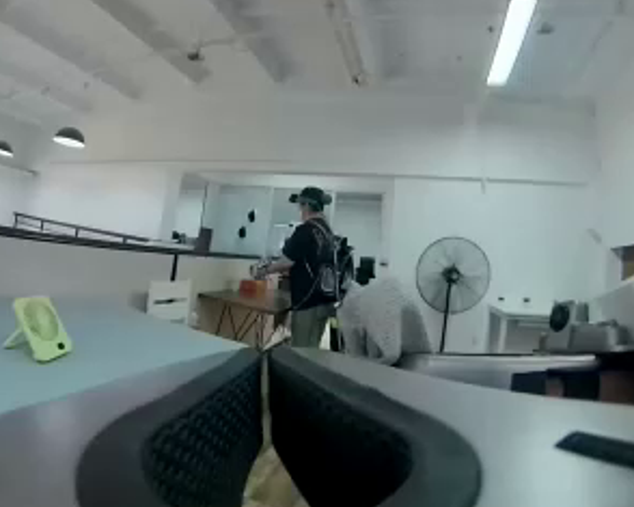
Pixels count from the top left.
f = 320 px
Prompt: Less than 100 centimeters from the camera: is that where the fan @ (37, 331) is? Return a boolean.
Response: True

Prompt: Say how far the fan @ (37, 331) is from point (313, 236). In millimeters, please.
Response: Straight line: 1790 millimeters.

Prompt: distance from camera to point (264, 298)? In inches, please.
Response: Roughly 100.2 inches.

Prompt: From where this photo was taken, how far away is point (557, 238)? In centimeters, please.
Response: Approximately 336.4 centimeters.

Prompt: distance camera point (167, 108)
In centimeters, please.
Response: Around 470.4 centimeters.

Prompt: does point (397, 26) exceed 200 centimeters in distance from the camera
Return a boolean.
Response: True

